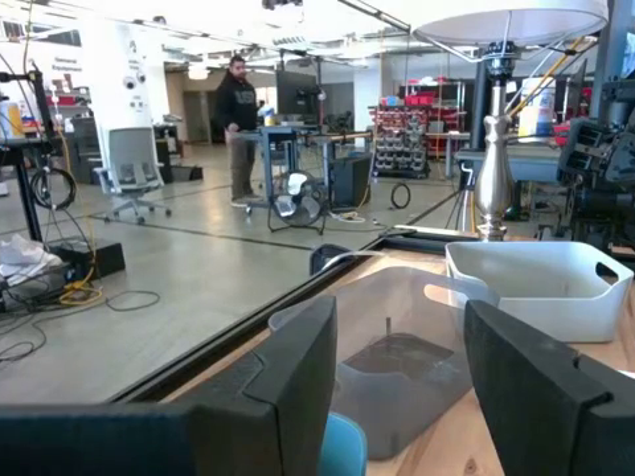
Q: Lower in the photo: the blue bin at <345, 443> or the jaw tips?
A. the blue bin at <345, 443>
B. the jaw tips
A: A.
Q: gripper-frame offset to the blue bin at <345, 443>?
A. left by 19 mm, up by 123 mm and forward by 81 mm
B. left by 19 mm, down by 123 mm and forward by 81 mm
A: B.
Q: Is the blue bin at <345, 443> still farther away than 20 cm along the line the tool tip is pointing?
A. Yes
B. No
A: B.
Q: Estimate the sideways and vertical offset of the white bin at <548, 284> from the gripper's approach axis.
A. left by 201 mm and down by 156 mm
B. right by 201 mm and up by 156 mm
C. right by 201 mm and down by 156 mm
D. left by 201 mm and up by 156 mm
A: C.
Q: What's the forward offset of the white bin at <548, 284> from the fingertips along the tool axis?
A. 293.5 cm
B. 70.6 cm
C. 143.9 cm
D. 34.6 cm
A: D.
